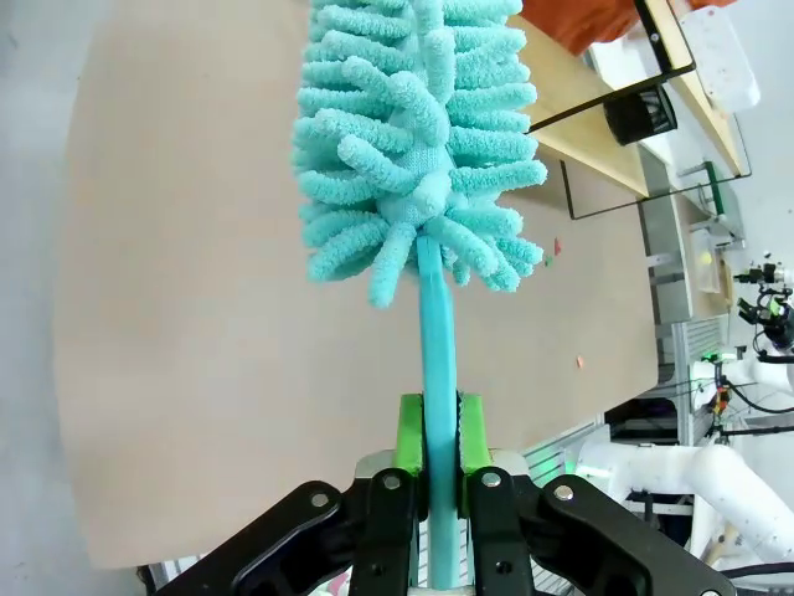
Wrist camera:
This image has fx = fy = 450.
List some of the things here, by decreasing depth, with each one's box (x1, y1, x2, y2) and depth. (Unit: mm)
- white plastic container: [690, 228, 721, 293], 1897 mm
- wooden shelf: [507, 16, 648, 196], 537 mm
- wooden shelf: [646, 0, 742, 175], 397 mm
- white plastic container: [680, 7, 761, 113], 382 mm

